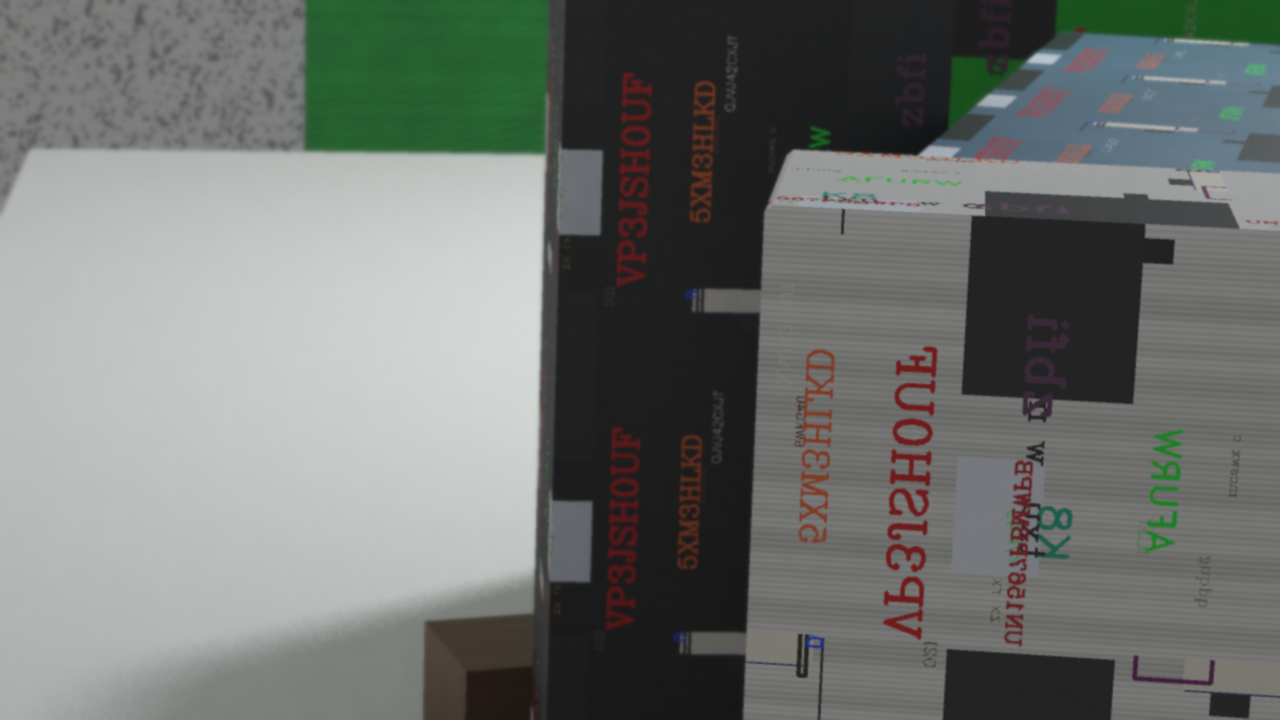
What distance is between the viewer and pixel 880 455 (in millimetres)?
338

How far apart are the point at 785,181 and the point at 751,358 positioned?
0.640 feet

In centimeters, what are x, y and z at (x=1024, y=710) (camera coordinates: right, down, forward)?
(4.3, 3.9, 34.2)

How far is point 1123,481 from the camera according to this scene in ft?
1.100

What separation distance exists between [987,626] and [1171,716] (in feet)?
0.075

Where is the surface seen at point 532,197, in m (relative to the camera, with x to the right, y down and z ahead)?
(-0.046, -0.069, 1.303)

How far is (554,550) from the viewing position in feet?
1.800

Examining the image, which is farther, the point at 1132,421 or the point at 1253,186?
the point at 1253,186

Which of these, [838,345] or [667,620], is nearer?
[838,345]

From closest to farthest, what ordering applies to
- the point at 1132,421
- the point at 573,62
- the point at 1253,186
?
1. the point at 1132,421
2. the point at 1253,186
3. the point at 573,62

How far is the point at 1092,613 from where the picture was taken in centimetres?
33.9

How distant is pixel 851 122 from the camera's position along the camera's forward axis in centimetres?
53.4

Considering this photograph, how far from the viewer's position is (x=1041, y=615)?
340 millimetres

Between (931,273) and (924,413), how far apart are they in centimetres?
1.6

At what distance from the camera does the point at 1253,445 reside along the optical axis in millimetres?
333

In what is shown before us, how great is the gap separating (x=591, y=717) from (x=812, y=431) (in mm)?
228

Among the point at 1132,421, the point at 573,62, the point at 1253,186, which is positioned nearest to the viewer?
the point at 1132,421

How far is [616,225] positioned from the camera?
1.758ft

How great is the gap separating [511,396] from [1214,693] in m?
0.625

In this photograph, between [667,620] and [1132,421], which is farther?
[667,620]

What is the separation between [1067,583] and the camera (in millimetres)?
339

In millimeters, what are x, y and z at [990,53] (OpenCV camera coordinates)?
(86, -75, 745)

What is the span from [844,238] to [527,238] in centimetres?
88.2
